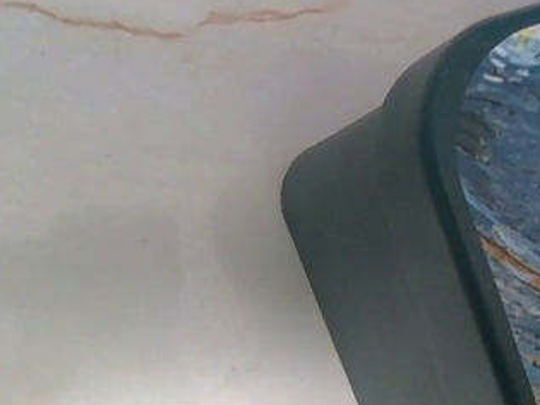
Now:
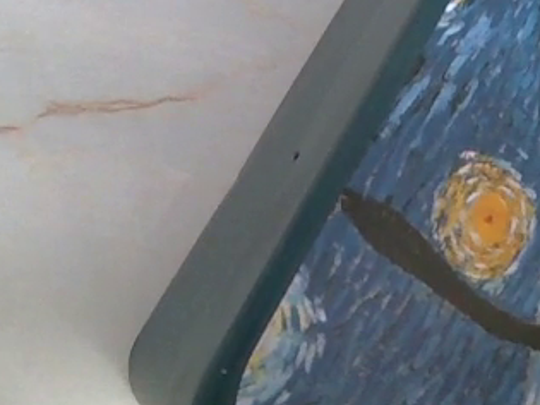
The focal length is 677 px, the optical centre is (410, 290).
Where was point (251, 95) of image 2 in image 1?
[379, 10]
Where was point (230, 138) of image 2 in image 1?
[361, 49]
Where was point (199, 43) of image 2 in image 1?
out of view
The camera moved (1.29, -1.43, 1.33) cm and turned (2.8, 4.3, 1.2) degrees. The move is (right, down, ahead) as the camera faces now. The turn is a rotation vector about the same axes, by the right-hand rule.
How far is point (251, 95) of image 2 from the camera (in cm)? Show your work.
Same point in image 1: (379, 10)
Lens distortion: small
Without the rotation = (379, 10) rotated by (-2.8, -4.3, -1.2) degrees = (323, 48)
Parallax in x = 323 - 251 = 72 px
Pixels from centre = 323 - 410 = -87 px
Depth = (focal length · move right - pixels from centre · move ahead) / parallax = (677 · 1.29 - (-87) · 1.33) / 72 = (873.33 - (-115.71)) / 72 = 989.04 / 72 = 13.7 cm
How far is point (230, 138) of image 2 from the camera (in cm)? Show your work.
Same point in image 1: (361, 49)
Lens distortion: small
Without the rotation = (361, 49) rotated by (-2.8, -4.3, -1.2) degrees = (306, 85)
Parallax in x = 306 - 230 = 76 px
Pixels from centre = 306 - 410 = -104 px
Depth = (focal length · move right - pixels from centre · move ahead) / parallax = (677 · 1.29 - (-104) · 1.33) / 76 = (873.33 - (-138.32)) / 76 = 1011.65 / 76 = 13.3 cm
